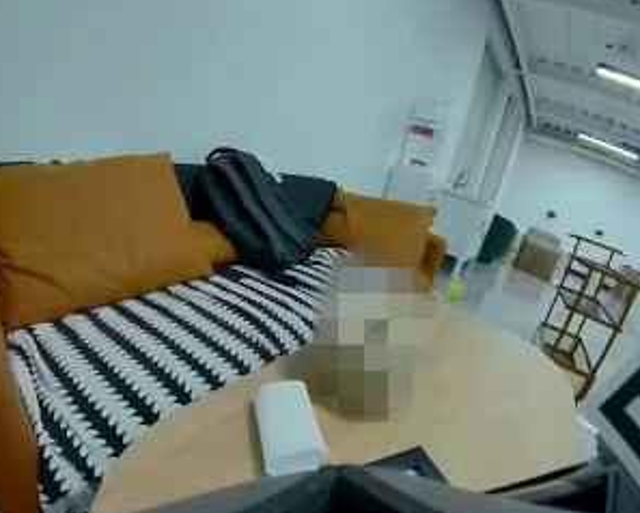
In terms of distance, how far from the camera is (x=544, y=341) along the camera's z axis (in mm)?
1654

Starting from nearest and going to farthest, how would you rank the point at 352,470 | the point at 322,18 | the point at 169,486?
1. the point at 352,470
2. the point at 169,486
3. the point at 322,18

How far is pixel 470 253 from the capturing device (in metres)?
3.078

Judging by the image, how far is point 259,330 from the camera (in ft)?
2.251

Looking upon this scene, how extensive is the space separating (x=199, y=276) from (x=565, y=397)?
3.050 feet

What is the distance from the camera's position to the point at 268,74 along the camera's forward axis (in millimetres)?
1190

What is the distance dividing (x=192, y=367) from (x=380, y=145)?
1.806m

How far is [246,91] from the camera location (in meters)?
1.147

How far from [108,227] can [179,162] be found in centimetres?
44.3

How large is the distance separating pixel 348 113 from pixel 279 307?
1234 millimetres

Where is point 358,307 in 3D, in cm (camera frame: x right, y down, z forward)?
(6.3, 8.2, 52.2)

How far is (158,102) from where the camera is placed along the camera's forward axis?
912mm

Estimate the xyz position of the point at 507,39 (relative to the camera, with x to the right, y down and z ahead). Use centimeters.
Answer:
(214.9, -262.1, 322.8)

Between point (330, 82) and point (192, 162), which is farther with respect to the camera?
point (330, 82)

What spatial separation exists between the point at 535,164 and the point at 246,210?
5.075m

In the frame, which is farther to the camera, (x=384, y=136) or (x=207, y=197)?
(x=384, y=136)

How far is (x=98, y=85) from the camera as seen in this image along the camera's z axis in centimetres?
75.3

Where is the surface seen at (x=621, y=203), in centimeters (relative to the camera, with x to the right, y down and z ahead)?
(446.0, -94.7, 382.0)

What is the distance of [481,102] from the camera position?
11.512ft

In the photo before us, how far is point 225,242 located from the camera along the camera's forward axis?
986 mm

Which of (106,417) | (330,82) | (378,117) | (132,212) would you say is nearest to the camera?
(106,417)

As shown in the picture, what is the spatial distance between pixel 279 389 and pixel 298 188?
1181mm

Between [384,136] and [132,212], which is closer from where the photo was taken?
[132,212]
